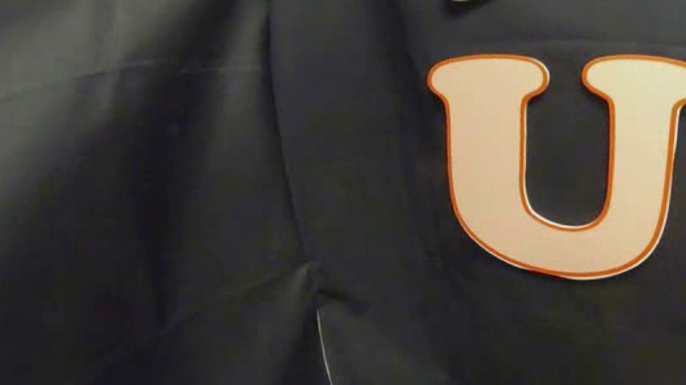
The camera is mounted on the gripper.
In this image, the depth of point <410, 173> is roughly 0.633 m.
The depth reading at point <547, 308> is 0.474 m.
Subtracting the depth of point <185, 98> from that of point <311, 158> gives 0.134 m.
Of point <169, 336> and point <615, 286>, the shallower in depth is point <615, 286>.
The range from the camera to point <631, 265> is 0.381 m.
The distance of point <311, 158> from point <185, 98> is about 0.246 m.
